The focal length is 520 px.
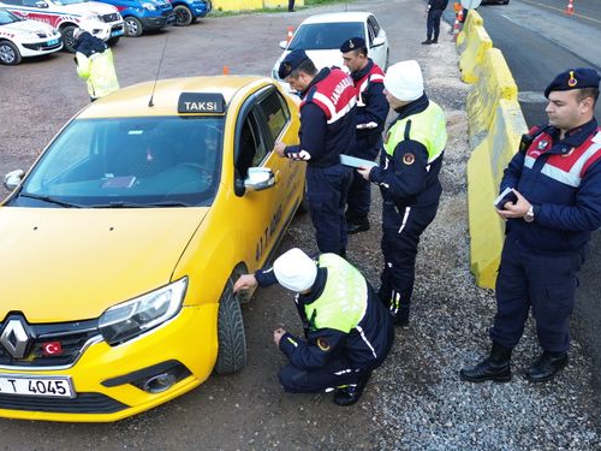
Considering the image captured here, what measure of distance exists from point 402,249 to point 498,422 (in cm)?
123

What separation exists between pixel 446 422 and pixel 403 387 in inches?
14.0

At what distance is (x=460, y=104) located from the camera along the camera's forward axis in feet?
30.8

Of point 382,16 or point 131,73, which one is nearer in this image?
point 131,73

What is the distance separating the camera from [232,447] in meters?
2.95

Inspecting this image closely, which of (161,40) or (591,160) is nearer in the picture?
(591,160)

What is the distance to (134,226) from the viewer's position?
3.20 m

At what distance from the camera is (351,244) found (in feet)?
16.8

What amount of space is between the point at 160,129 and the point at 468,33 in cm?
1202

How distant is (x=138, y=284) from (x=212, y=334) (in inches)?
20.5

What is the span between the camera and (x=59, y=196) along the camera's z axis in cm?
357

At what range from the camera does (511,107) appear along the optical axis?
17.7 feet

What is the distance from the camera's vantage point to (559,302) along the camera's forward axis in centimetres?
292

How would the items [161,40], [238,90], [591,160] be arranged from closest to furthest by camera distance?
[591,160], [238,90], [161,40]

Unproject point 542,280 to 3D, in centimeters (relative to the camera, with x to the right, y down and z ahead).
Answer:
(135, 31, 288)

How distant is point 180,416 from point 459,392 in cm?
174

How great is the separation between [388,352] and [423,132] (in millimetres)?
1394

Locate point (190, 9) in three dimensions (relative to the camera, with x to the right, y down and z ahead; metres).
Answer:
(-4.34, -8.54, 20.45)

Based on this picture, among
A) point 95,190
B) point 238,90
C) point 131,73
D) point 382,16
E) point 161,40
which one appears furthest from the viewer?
point 382,16

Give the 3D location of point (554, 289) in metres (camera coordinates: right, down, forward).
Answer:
(1.41, 0.35, 2.87)

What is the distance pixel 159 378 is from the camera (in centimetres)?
285

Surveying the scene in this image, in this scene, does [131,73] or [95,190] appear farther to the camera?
[131,73]

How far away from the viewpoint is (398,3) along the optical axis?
28.2 meters
